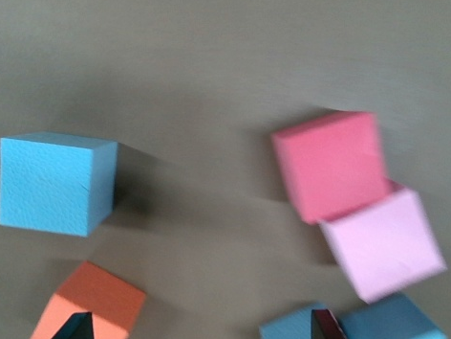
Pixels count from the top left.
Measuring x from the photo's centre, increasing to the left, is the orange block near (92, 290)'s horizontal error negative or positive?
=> positive
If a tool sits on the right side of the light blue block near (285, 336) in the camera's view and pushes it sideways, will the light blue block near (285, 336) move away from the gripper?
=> no
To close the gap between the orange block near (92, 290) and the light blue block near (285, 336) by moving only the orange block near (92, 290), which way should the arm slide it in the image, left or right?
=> right
